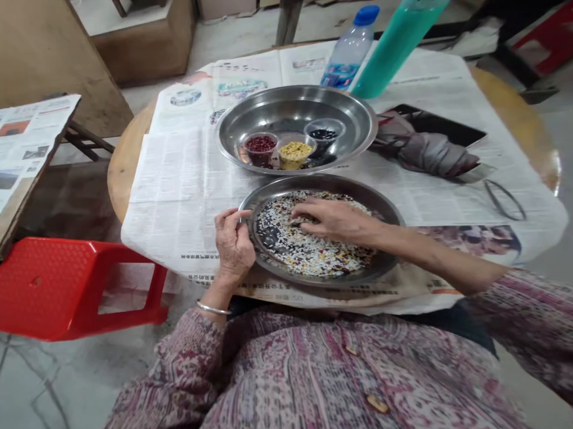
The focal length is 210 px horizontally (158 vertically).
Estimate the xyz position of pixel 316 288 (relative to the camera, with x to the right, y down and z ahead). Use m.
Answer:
(0.041, 0.157, 0.382)

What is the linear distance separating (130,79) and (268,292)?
2.546 meters

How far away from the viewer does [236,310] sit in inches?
15.37

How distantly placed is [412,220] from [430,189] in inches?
3.33

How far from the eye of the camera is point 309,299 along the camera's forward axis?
1.215 ft

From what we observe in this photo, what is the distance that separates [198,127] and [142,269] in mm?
823

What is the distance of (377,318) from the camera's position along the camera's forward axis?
43.9 cm

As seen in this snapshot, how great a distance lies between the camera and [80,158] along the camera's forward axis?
100.7 centimetres

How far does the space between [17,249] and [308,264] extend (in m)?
0.755

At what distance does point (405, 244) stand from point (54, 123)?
1109 mm

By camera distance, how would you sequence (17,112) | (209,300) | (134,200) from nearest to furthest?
(209,300) < (134,200) < (17,112)

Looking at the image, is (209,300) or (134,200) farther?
(134,200)

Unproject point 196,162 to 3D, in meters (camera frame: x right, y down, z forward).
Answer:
(-0.197, -0.160, 0.444)

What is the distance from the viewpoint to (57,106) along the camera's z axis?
1.813 ft

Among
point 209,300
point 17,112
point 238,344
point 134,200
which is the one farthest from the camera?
point 17,112

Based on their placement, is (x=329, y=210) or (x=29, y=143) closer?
(x=329, y=210)

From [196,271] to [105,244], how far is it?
1.030 feet

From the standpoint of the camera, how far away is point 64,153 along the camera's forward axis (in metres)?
1.013

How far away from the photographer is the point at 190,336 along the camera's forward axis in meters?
0.258

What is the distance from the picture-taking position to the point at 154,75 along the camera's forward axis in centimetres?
147.3

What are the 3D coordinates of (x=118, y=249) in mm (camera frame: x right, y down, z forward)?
(-417, 127, 433)

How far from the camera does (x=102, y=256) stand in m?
0.405

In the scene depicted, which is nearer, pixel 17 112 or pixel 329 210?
pixel 329 210
